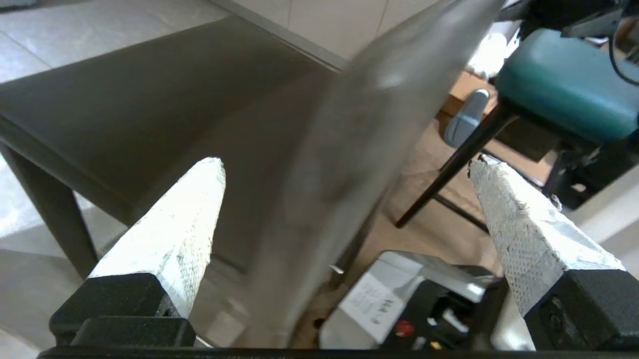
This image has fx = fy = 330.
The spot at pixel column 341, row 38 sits 153.7 cm from the camera.
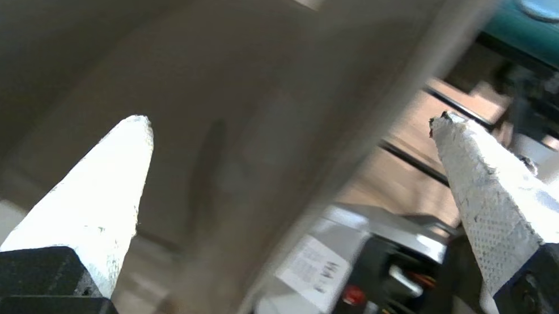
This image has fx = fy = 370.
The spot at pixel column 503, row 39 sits 67.5 cm from the camera.
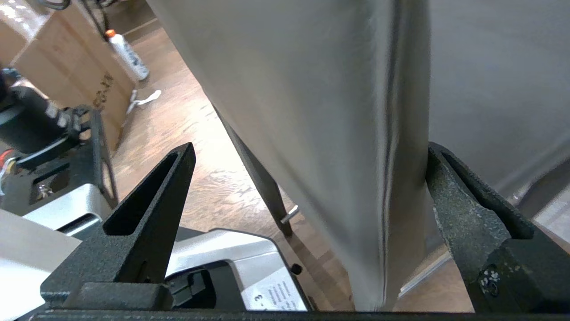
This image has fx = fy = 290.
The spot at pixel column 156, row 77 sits 169.6 cm from the camera.
